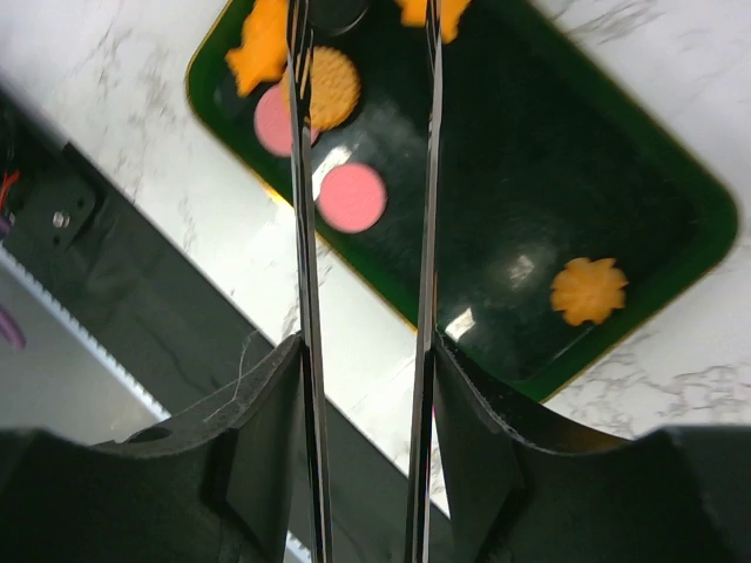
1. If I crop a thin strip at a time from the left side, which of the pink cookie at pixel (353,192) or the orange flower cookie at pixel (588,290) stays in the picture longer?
the orange flower cookie
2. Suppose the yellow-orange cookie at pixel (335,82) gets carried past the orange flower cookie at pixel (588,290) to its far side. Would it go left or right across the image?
right
